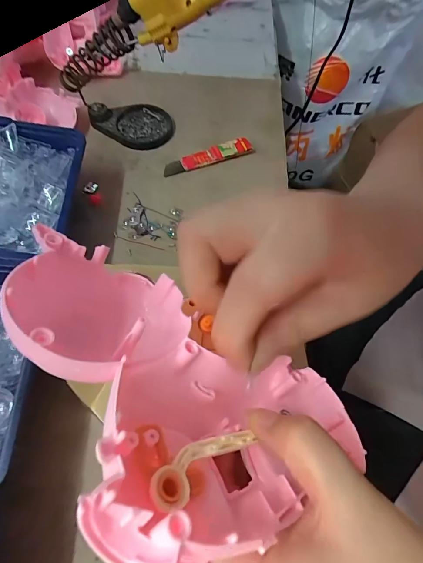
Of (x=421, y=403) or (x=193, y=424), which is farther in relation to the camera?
(x=421, y=403)

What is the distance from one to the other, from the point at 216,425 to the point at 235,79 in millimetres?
434

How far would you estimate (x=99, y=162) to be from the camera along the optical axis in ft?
1.191

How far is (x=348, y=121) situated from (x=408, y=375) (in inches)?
25.92

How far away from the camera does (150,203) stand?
1.098ft

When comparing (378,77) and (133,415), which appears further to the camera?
(378,77)

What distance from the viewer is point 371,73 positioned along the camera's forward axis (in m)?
0.703

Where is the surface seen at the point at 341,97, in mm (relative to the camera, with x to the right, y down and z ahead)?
(269, -380, 666)

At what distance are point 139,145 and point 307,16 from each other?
18.45 inches

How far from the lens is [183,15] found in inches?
11.03

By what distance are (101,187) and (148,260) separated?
0.335 feet

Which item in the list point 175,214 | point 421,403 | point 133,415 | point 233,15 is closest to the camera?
point 133,415

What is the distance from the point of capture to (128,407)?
0.126m

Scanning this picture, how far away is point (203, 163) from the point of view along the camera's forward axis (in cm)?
36.3

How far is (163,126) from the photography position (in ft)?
1.266

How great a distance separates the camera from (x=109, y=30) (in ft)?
0.978

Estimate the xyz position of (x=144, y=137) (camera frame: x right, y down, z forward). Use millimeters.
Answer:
(-78, -168, 375)

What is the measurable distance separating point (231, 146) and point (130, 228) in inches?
5.96

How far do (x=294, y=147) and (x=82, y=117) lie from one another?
1.722 ft

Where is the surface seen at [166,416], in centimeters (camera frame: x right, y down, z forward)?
(-1.8, 5.5, 13.2)

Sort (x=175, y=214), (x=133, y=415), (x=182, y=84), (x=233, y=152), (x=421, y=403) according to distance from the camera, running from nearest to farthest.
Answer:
(x=133, y=415) < (x=421, y=403) < (x=175, y=214) < (x=233, y=152) < (x=182, y=84)

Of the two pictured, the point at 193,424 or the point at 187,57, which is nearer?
the point at 193,424

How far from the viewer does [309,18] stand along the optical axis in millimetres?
571
